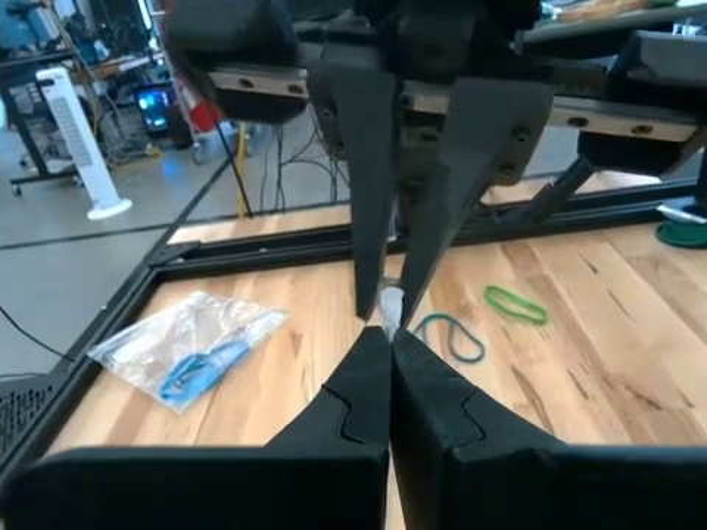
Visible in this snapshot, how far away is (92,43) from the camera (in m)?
4.015

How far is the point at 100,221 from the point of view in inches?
124.01

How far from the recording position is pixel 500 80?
0.157 m

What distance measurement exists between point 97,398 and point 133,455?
1.684 feet

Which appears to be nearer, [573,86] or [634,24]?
[573,86]

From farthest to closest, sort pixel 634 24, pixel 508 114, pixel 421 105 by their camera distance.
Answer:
pixel 634 24, pixel 421 105, pixel 508 114

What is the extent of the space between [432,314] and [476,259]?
0.389ft

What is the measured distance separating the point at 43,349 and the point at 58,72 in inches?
72.21

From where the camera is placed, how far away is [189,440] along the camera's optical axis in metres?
0.404

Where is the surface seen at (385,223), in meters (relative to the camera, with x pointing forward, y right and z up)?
(0.154, 0.010, 0.013)

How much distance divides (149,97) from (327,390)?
4904 mm

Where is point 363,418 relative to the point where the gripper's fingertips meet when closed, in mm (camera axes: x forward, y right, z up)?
(-46, -7, 0)

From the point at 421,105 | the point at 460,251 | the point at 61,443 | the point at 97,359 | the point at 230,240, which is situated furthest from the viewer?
the point at 230,240

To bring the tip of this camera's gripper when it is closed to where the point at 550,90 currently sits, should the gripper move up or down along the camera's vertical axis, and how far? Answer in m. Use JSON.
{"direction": "up", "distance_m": 0.072}

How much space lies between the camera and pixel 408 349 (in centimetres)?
9.2

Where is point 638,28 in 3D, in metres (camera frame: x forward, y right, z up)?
(0.820, 0.487, 0.404)

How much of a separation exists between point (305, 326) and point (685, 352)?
0.357 m

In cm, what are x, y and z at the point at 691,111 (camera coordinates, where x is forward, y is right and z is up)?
(15.2, 10.7, 4.9)

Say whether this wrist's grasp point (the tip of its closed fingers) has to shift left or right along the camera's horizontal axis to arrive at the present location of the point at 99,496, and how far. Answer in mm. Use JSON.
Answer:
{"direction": "left", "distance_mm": 27}

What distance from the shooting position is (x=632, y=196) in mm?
630

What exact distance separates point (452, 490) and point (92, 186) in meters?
3.602

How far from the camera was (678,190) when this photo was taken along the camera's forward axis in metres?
0.616

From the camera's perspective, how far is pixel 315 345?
0.494m

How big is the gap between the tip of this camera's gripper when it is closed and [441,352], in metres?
0.358

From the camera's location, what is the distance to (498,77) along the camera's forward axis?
158mm

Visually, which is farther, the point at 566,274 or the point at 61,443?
the point at 566,274

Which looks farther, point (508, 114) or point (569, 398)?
point (569, 398)
